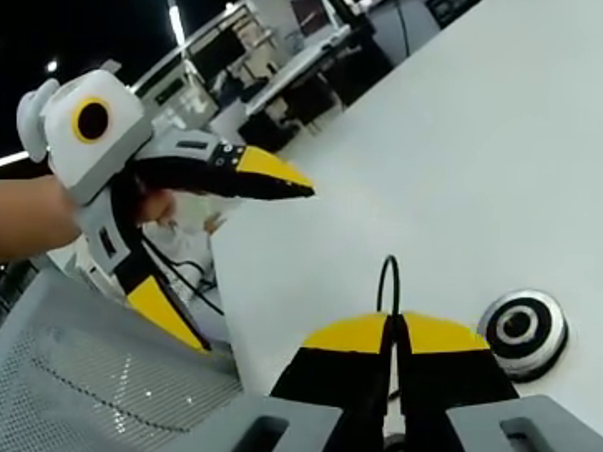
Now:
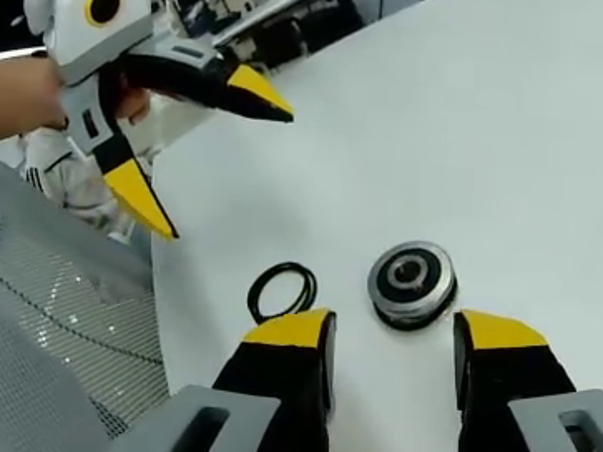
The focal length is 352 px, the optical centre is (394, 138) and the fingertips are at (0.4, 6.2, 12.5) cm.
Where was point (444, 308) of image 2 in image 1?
[558, 355]
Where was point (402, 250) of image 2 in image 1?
[507, 301]
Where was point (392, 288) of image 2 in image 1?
[504, 344]
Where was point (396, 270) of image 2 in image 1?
[504, 324]
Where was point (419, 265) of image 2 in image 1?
[528, 316]
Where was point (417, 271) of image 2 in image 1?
[527, 323]
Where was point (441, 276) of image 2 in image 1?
[552, 324]
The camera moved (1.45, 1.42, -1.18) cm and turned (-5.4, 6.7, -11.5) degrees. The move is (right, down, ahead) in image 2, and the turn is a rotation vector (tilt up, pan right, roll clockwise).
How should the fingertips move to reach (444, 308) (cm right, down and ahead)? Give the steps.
Match in image 1: (558, 355)
Lens distortion: too large to triangulate
Depth by eye ≈ 14.9 cm
Right of the camera ≈ 2.4 cm
Down from the camera ≈ 7.9 cm
From the fingertips = (right, down, depth) − fingertips = (2.4, 7.9, 14.9) − (0.4, 6.2, 12.5) = (2.0, 1.7, 2.4) cm
Would closing now pinch that exact spot? no
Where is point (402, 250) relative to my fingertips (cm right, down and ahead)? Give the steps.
Match in image 1: (507, 301)
Lens distortion: too large to triangulate
Depth by eye ≈ 16.9 cm
Right of the camera ≈ 0.4 cm
Down from the camera ≈ 5.6 cm
From the fingertips = (right, down, depth) − fingertips = (0.4, 5.6, 16.9) − (0.4, 6.2, 12.5) = (0.0, -0.6, 4.4) cm
Would closing now pinch that exact spot? no
